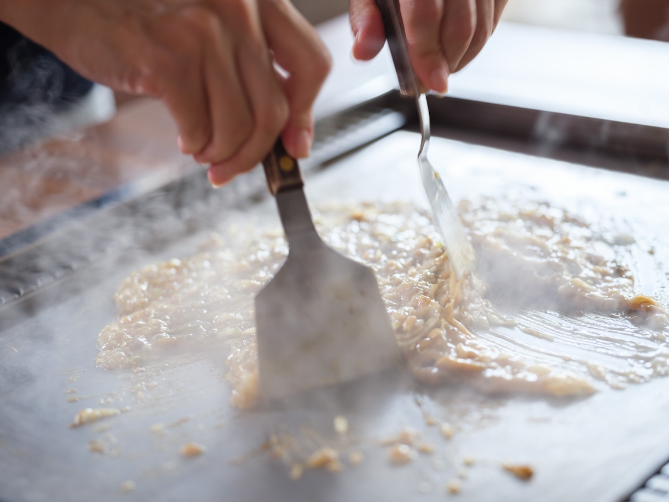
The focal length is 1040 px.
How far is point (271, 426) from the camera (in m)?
0.551
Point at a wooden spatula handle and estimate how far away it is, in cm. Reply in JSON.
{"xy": [281, 170], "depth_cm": 53.7}
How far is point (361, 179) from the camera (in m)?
0.835
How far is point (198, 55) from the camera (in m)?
0.498
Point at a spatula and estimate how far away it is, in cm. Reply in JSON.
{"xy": [314, 305], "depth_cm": 56.7}
